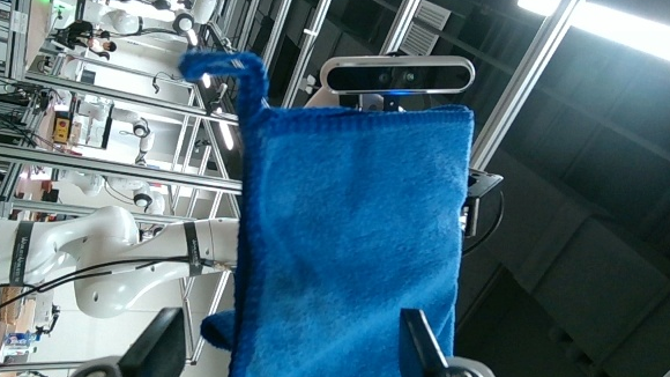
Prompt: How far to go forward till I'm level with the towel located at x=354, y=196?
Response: 1.5 cm

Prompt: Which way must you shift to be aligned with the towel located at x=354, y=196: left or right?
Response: right

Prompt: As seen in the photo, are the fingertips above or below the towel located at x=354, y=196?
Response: below

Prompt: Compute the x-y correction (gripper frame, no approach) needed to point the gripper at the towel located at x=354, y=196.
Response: right: 2.3 cm / up: 5.2 cm

